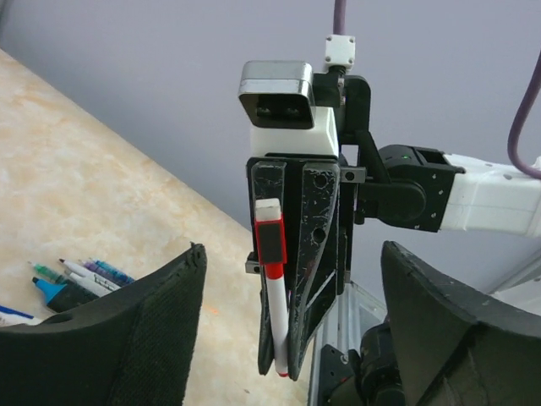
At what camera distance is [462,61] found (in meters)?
0.545

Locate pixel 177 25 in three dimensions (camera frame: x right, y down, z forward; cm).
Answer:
(-15.2, -28.9, 60.4)

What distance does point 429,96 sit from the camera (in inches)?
22.63

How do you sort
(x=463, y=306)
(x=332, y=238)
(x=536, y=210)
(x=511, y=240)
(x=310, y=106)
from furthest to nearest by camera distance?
1. (x=511, y=240)
2. (x=536, y=210)
3. (x=332, y=238)
4. (x=310, y=106)
5. (x=463, y=306)

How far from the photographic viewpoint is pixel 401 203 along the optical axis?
28.9cm

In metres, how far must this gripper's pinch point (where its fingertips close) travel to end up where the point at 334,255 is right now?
0.099

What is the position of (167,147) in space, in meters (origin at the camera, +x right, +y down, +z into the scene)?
(-0.189, -0.103, 0.692)

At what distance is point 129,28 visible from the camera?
0.620 m

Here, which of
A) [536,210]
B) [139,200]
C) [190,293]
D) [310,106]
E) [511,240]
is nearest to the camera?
[190,293]

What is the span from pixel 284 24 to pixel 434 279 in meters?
0.563

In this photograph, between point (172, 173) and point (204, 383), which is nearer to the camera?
point (204, 383)

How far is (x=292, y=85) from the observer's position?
0.204 meters

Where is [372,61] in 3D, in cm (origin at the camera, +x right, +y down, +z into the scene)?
(16.2, -22.5, 57.0)

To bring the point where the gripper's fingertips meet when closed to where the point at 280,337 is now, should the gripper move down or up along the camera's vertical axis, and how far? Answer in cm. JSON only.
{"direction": "down", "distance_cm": 5.4}

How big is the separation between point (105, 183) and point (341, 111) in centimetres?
37.4

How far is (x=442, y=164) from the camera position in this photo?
12.44 inches

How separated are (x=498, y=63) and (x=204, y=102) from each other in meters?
0.481

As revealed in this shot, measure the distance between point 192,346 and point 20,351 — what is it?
0.085 meters

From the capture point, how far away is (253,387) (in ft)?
1.396

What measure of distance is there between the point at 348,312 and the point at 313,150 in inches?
19.34

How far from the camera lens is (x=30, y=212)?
0.419m

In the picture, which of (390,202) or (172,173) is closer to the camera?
(390,202)

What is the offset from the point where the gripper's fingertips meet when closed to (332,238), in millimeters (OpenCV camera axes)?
(30, 4, 88)

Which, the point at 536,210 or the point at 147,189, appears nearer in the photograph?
the point at 536,210

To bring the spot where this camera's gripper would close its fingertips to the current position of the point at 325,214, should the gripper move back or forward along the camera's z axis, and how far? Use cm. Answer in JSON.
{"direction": "forward", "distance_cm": 7.1}

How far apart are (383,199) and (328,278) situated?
89mm

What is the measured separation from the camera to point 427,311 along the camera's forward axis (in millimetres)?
96
